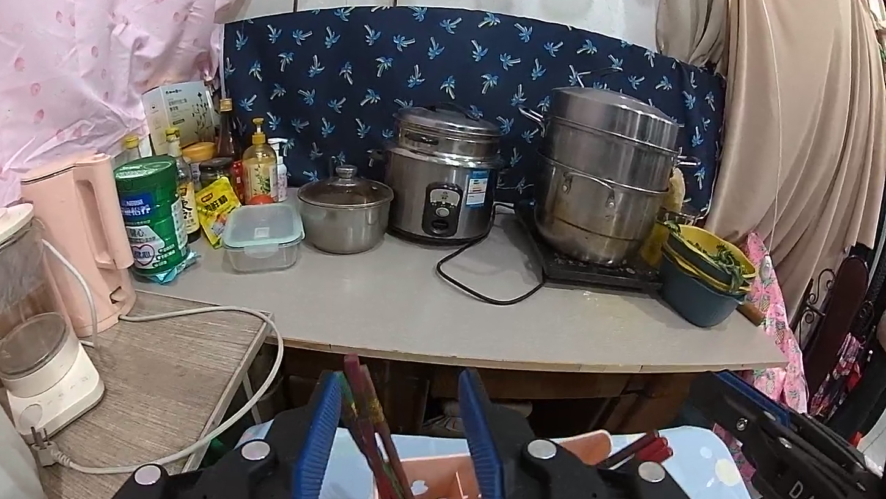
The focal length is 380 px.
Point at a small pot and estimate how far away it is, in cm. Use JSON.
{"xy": [343, 212], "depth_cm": 67.1}
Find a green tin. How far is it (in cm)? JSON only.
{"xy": [150, 201], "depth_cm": 50.5}
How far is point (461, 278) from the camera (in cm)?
67.1
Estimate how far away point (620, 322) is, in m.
0.582
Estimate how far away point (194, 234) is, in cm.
72.7
